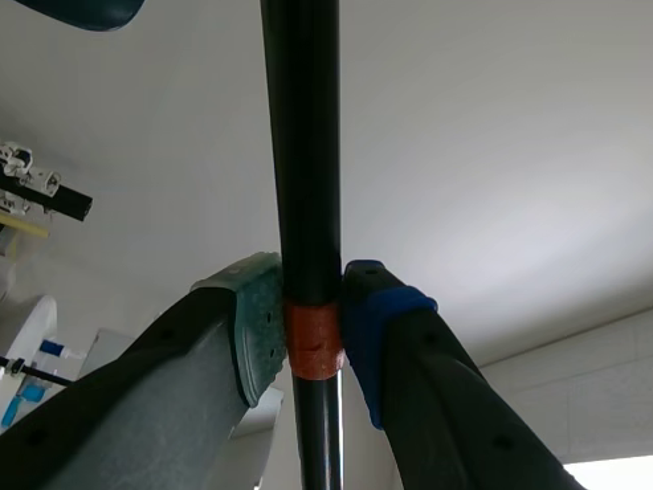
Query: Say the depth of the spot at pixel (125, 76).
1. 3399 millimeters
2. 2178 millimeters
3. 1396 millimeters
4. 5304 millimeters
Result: 3. 1396 millimeters
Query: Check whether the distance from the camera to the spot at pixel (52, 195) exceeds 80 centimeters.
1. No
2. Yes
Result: 2. Yes
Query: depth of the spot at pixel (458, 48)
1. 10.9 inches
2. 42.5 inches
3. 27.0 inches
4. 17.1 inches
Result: 2. 42.5 inches
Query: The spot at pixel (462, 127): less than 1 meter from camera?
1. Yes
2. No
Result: 2. No
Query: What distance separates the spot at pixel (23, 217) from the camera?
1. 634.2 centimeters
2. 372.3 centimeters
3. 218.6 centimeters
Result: 3. 218.6 centimeters
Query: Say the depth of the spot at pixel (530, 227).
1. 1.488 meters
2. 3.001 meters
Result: 1. 1.488 meters
